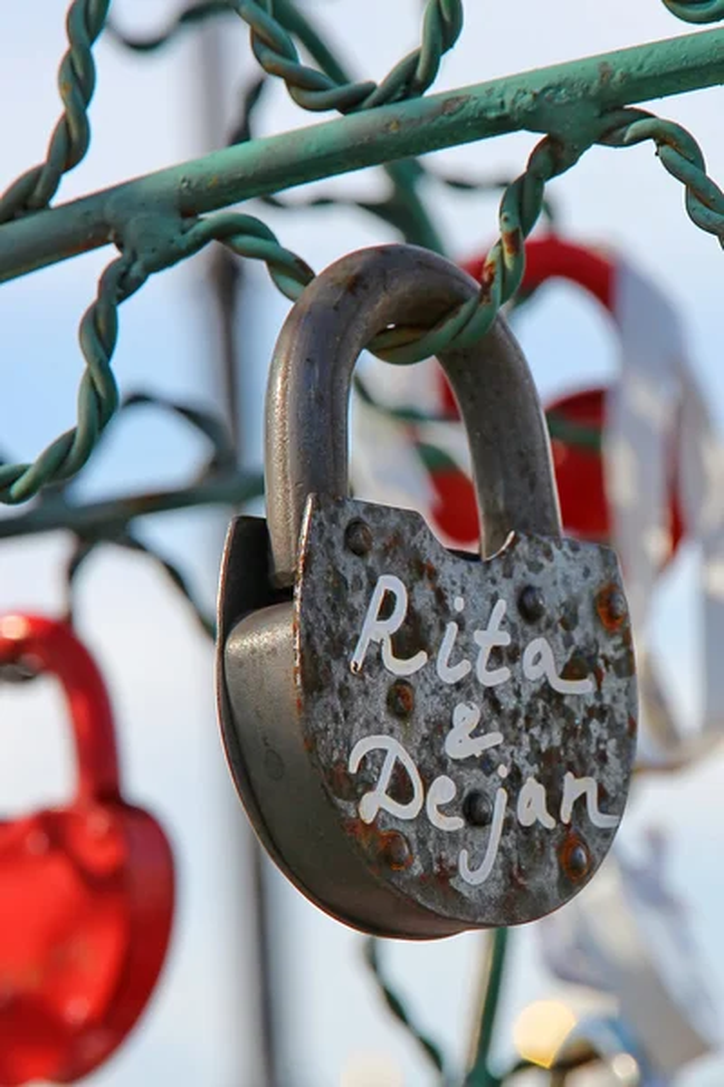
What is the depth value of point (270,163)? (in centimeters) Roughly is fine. 56 centimeters
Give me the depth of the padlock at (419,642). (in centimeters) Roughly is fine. 49 centimeters
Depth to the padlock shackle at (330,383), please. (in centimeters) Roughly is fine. 51 centimeters
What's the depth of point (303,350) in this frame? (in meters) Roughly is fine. 0.51 meters
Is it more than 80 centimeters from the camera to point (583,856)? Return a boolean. false
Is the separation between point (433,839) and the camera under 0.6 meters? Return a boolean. true
